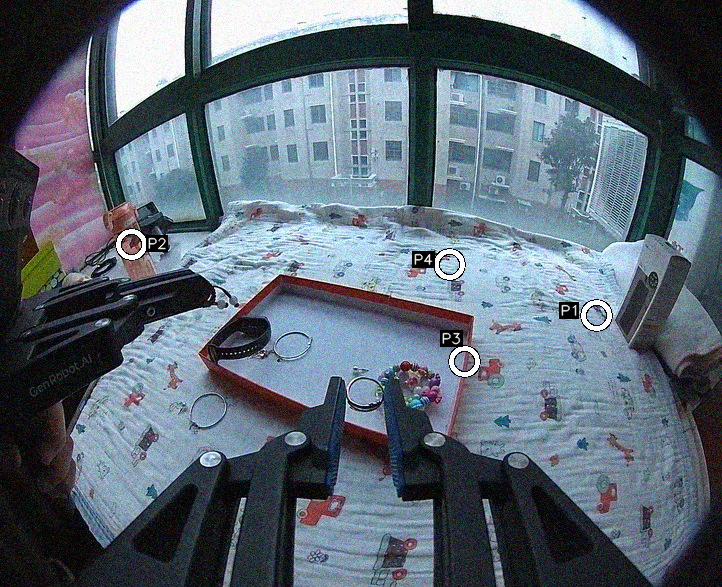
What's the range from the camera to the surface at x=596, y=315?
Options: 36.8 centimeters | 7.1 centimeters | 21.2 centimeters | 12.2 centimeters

36.8 centimeters

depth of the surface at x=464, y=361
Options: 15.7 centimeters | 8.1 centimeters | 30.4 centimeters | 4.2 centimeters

30.4 centimeters

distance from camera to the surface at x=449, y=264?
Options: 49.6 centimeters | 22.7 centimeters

49.6 centimeters

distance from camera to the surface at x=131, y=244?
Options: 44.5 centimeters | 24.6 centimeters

44.5 centimeters

